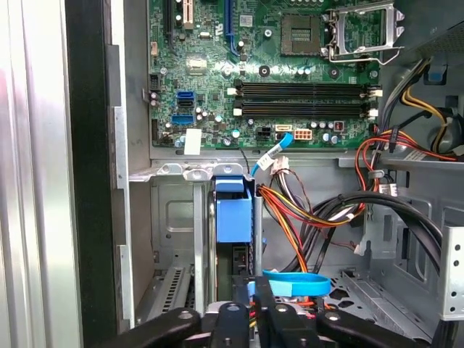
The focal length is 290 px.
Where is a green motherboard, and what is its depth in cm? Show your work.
Pixel: (241, 72)
Edge pixels: (150, 74), (378, 74)
Span in pixels = 378 - 150 = 228 px
Real span ≈ 23.9 cm
Distance = focal length * real span / span in pixels = 290 * 23.9 / 228 = 30.4 cm
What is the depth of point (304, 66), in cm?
30.1
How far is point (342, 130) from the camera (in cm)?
30.3
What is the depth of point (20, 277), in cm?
14.9
